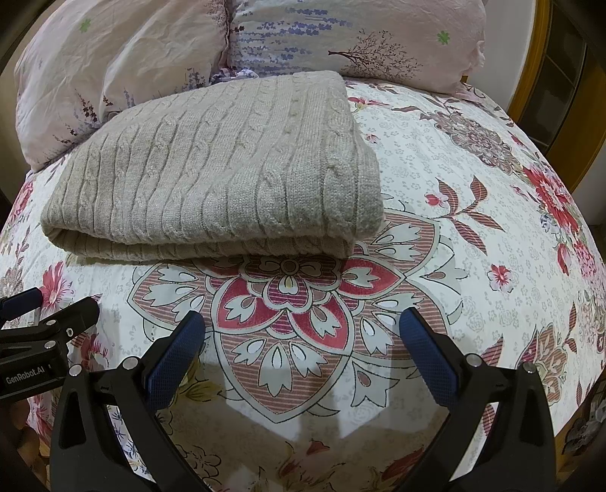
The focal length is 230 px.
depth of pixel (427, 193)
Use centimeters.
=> 15.6 cm
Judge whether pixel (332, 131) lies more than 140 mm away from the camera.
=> no
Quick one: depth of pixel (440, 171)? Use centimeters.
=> 17.2 cm
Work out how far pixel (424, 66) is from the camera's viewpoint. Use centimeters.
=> 24.2 cm
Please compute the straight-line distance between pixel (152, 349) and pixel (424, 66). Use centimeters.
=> 43.1 cm
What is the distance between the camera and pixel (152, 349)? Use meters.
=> 0.070 m
